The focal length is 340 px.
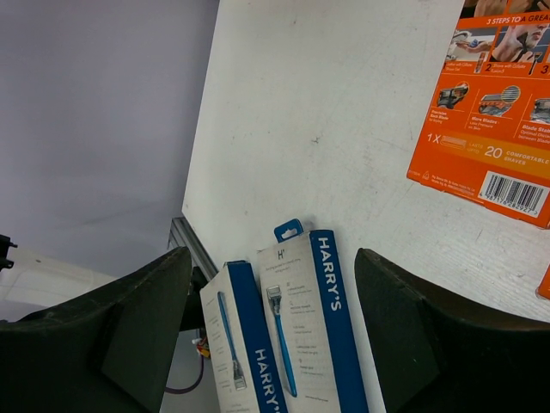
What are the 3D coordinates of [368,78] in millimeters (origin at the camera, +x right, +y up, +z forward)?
(93, 124, 330)

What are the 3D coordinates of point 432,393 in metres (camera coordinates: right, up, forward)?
(0.035, -0.042, 0.074)

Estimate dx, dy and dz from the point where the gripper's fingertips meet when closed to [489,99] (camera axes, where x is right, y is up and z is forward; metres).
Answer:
(0.140, 0.086, 0.063)

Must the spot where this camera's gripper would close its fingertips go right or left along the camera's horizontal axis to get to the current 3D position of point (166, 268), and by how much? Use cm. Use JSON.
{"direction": "left", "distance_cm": 3.4}

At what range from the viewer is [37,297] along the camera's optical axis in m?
0.458

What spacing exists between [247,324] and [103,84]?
1.749 feet

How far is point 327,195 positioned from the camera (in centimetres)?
37.5

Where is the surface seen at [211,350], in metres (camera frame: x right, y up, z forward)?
(-0.083, -0.197, 0.457)

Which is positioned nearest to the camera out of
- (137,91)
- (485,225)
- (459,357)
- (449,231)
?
(459,357)

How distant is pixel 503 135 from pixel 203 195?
0.559 metres

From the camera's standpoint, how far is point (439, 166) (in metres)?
0.239

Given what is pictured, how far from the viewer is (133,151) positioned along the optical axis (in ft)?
2.375

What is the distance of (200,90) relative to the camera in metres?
0.740

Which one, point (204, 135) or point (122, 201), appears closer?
point (204, 135)

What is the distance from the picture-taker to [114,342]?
0.079m

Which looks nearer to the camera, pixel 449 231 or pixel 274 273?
pixel 449 231

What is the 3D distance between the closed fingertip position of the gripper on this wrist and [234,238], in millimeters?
421

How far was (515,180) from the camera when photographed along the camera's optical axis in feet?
0.653

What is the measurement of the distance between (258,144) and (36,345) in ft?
1.527

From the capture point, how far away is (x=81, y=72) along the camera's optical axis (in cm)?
61.4

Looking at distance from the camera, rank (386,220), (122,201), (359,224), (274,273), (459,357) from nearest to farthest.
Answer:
(459,357)
(386,220)
(359,224)
(274,273)
(122,201)

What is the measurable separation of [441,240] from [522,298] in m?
0.064

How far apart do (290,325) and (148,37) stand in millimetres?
591

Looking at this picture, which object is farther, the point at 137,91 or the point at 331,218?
the point at 137,91

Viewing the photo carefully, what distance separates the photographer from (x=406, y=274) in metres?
0.106

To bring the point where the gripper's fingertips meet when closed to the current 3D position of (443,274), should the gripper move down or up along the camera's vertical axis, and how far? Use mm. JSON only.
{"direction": "down", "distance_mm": 34}

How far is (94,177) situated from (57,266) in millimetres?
284
